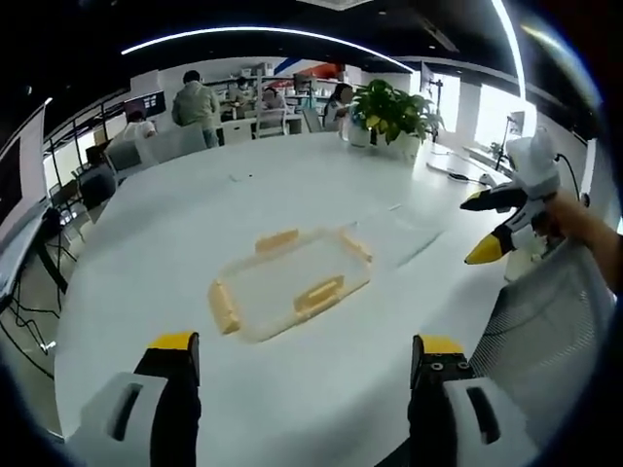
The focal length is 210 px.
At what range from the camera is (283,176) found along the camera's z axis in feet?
1.702

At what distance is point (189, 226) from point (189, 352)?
31.9cm

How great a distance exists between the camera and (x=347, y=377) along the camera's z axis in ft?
0.495

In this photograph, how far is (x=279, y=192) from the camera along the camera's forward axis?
0.439 metres

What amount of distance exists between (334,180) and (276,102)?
2866 millimetres

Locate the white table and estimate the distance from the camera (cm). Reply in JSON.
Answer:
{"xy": [175, 214], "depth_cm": 36.9}

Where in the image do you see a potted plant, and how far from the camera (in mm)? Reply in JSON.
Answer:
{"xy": [389, 107], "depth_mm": 601}

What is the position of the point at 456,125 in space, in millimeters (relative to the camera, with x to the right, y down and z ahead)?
(3166, -2480, 3108)

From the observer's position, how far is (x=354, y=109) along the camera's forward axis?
75.6 cm

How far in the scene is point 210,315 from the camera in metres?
0.197

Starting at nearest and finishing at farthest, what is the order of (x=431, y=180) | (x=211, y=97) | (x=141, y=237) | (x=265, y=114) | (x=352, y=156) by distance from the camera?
(x=141, y=237) < (x=431, y=180) < (x=352, y=156) < (x=211, y=97) < (x=265, y=114)

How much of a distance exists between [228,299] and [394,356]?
184mm

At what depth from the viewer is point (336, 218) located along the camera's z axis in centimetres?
35.4

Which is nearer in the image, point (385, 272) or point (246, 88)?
point (385, 272)

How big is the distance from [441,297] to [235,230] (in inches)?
12.66

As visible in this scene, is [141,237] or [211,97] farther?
[211,97]

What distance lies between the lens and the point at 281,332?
0.188m

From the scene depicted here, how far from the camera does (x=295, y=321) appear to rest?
199mm

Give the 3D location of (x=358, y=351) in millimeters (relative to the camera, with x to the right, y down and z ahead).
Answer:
(46, 105, 171)
